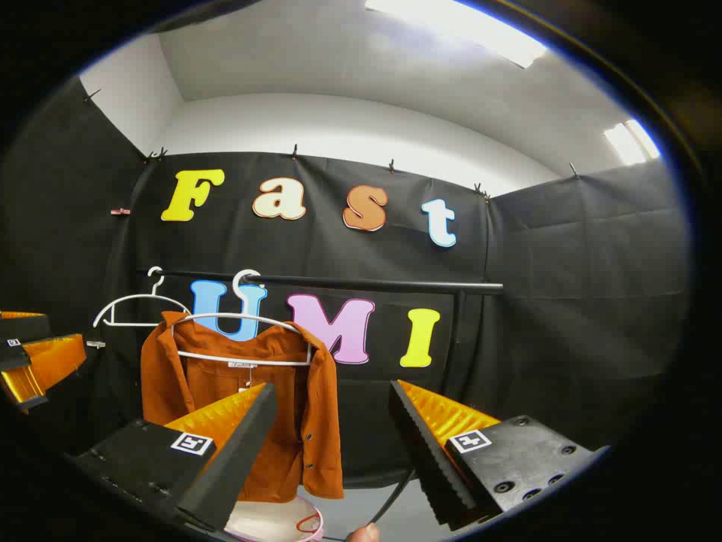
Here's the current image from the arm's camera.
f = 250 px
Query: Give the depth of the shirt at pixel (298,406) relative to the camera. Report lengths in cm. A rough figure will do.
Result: Roughly 41 centimeters.
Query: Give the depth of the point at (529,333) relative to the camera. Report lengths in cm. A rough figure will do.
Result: Roughly 84 centimeters.
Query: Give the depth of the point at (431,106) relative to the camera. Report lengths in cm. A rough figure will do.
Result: Roughly 182 centimeters.
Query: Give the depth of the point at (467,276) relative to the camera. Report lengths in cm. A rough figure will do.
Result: Roughly 113 centimeters.
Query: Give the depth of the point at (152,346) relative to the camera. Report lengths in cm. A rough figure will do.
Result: Roughly 27 centimeters.
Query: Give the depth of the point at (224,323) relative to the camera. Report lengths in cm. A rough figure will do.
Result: Roughly 79 centimeters.
